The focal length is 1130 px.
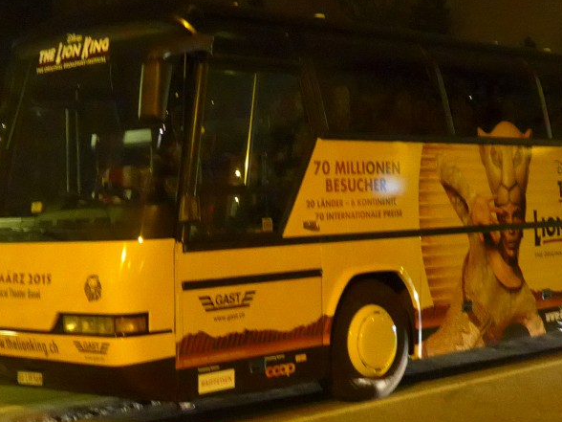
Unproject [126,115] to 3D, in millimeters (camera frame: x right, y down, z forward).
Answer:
(-1264, -785, 9304)

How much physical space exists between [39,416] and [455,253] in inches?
175

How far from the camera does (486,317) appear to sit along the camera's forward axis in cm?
1214

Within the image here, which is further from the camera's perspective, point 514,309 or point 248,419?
point 514,309

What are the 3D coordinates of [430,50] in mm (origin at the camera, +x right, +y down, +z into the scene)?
(1579, -1695, 11808)

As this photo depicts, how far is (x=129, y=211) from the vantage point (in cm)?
889

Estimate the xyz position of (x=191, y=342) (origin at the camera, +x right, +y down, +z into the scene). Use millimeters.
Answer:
(-709, 1040, 9105)

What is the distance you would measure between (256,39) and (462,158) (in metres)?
3.11

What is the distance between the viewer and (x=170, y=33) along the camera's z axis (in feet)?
30.1

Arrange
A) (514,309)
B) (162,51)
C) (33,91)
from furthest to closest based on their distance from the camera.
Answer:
(514,309) → (33,91) → (162,51)

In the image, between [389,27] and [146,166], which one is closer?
[146,166]

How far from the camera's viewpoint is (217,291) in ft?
30.4

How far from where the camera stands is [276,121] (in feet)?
32.4

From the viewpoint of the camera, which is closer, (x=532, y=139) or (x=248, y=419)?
(x=248, y=419)

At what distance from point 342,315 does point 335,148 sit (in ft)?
5.08

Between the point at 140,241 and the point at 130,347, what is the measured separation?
2.65 feet

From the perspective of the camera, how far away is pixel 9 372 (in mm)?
9754

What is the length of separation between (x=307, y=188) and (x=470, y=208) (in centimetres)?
259

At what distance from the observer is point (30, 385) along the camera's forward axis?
31.7 ft

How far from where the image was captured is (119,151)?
9.19 m

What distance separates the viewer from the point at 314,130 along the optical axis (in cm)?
1020

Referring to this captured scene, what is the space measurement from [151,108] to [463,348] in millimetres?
5112

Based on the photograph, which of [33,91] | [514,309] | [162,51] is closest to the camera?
[162,51]
